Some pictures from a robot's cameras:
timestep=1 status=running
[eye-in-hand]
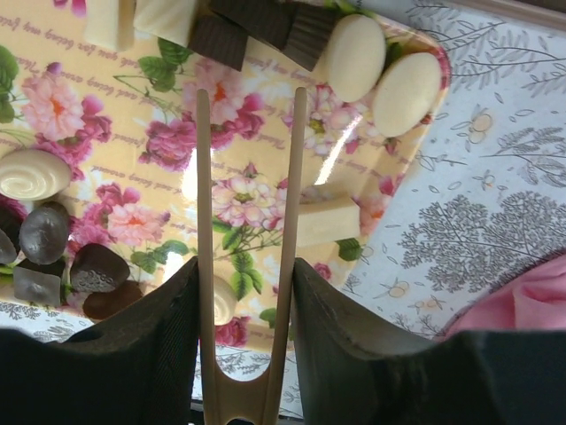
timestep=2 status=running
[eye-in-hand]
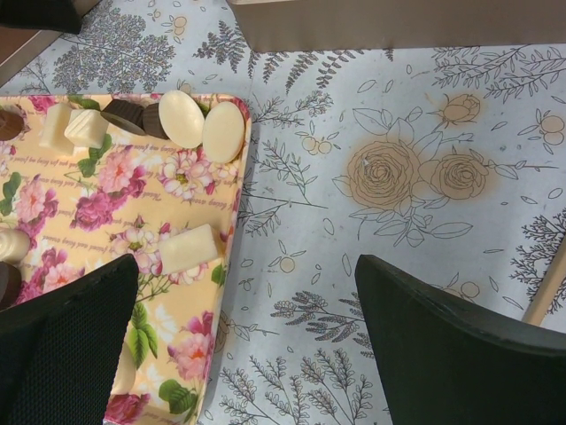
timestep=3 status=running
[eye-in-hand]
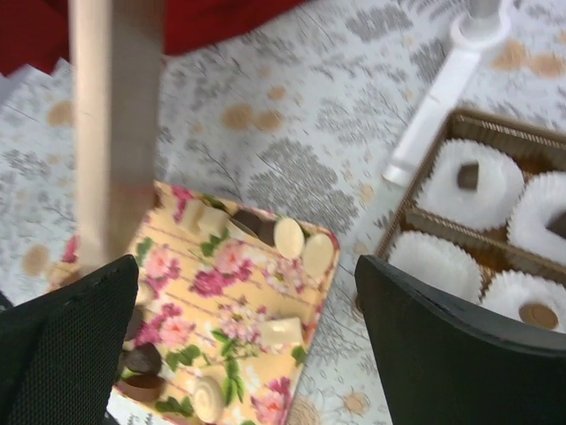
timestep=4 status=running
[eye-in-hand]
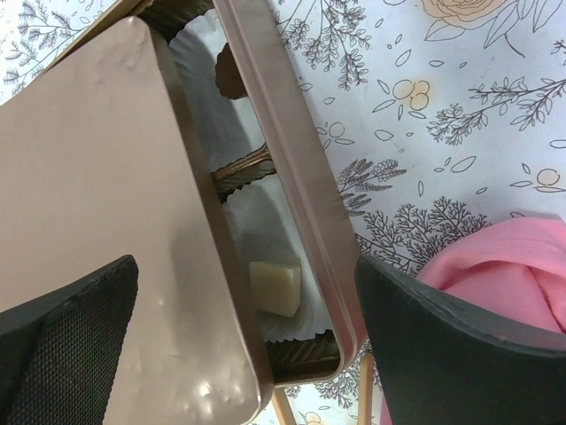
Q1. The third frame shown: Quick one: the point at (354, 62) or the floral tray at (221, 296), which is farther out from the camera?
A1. the point at (354, 62)

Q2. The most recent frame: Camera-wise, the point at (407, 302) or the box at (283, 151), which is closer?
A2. the point at (407, 302)

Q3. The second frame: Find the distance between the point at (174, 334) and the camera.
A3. 9.2 inches

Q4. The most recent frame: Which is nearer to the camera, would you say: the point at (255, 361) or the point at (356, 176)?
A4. the point at (255, 361)

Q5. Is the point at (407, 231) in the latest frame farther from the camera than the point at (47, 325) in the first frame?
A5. no

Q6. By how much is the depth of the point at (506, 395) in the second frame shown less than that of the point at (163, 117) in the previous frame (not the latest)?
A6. 16.2 inches

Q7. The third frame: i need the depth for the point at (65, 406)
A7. 3.4 inches

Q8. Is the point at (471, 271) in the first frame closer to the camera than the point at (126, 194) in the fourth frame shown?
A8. no

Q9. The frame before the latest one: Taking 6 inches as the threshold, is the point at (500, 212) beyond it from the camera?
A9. yes

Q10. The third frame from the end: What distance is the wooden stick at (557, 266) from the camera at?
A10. 7.6 inches

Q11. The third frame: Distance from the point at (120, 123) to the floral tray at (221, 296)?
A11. 8.6 inches

